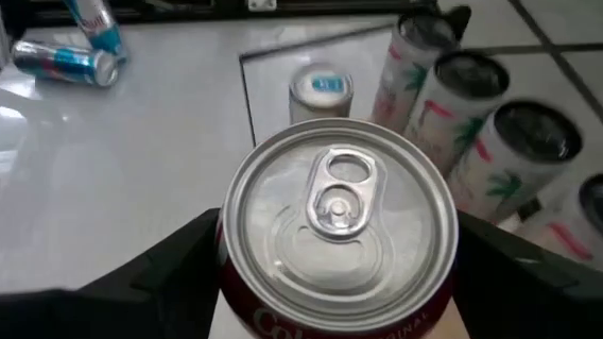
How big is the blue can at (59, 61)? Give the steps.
Real size ≈ 14.6 cm
Endpoints: (13, 54), (117, 70)
Apparent size = √((117 − 13)² + (70 − 54)²) = 105 px
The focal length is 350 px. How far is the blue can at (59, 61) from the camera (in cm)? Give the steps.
Distance = focal length × real size ÷ apparent size = 350 × 14.6 ÷ 105 = 48.7 cm
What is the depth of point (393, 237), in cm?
8.1
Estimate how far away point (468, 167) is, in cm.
25.1
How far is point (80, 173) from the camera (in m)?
0.439
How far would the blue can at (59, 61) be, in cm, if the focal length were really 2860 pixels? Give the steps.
Distance = focal length × real size ÷ apparent size = 2860 × 14.6 ÷ 105 = 397.7 cm
